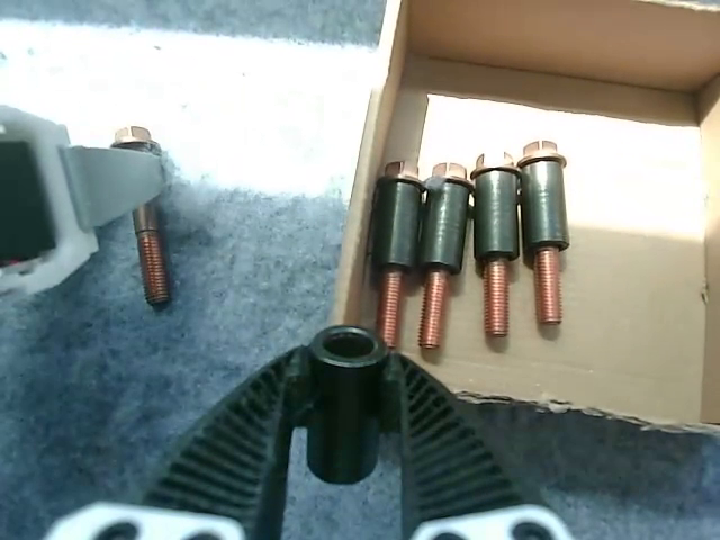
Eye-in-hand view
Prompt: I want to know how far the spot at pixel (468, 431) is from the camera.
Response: 4 inches

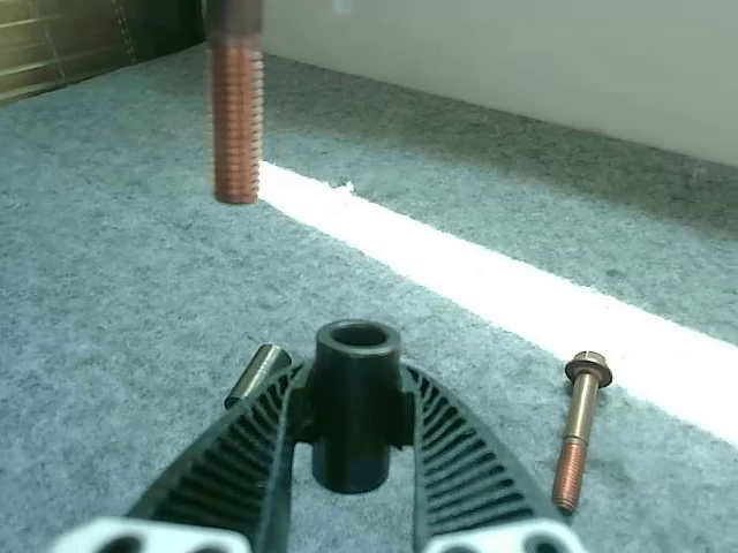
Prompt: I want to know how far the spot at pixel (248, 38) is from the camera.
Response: 4 inches

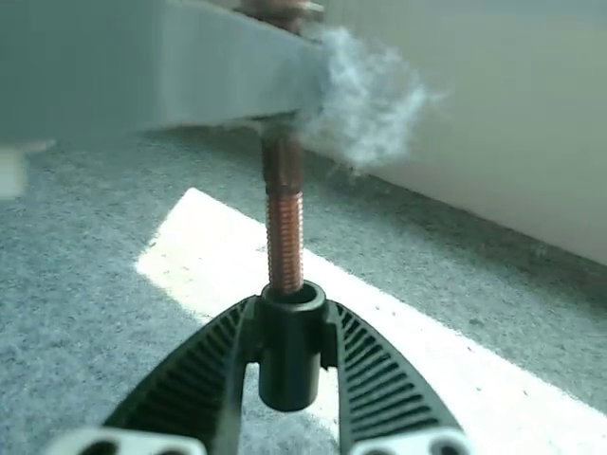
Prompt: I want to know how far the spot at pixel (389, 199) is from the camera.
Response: 20 inches

